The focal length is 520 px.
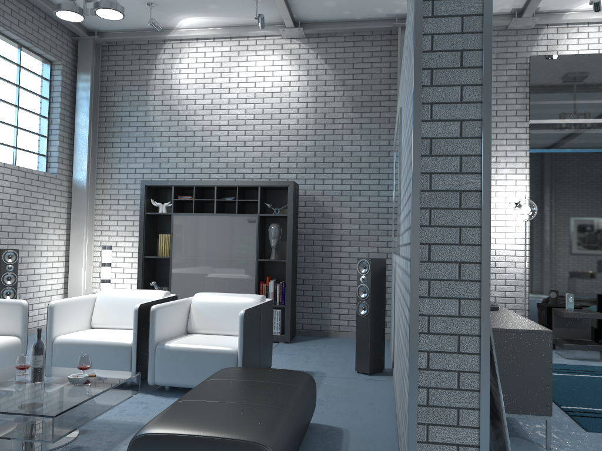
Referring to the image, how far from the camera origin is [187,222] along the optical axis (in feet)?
20.9

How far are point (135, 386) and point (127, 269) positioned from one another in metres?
4.03

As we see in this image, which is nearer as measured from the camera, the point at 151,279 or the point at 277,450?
the point at 277,450

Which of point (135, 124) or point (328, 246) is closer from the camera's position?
point (328, 246)

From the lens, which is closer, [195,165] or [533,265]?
[533,265]

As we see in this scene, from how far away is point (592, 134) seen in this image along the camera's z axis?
6112 millimetres

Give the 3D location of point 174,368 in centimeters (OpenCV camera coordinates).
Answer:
(-94, 107, 391)

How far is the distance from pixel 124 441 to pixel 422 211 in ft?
7.09

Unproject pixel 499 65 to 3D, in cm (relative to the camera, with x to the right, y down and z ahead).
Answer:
(246, -198, 646)

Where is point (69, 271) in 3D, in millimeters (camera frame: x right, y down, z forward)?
(-3049, 608, 6872)

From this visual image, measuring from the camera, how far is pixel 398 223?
356 cm

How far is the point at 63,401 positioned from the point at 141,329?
1371 mm

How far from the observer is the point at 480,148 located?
6.86 ft

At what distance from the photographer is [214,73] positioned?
7026 millimetres

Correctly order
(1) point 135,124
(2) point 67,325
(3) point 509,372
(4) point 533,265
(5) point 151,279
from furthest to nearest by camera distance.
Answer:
(1) point 135,124 → (5) point 151,279 → (4) point 533,265 → (2) point 67,325 → (3) point 509,372

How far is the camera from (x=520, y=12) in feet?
20.3

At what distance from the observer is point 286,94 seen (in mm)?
6857

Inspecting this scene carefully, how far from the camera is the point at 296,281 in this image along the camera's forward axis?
646cm

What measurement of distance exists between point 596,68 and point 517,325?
173 inches

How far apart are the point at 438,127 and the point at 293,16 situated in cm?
488

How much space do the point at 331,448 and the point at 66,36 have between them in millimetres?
6388

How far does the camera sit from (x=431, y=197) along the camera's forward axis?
211 cm

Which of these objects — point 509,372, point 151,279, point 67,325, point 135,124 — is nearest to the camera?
point 509,372
